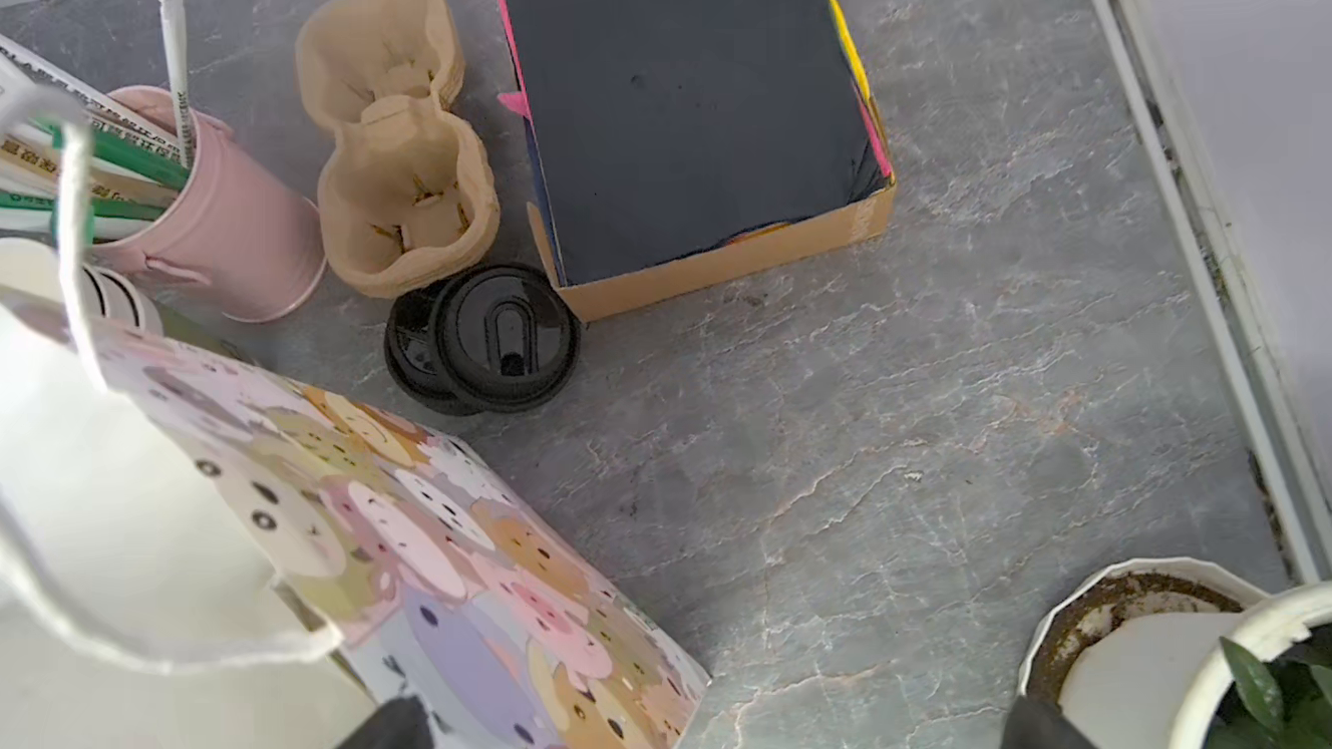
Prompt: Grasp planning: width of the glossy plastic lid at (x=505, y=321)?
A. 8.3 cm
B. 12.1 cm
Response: A

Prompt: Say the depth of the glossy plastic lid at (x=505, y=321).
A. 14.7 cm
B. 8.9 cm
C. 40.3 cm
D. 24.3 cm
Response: C

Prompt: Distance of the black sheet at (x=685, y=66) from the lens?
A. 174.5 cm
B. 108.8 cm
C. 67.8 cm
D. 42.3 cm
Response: D

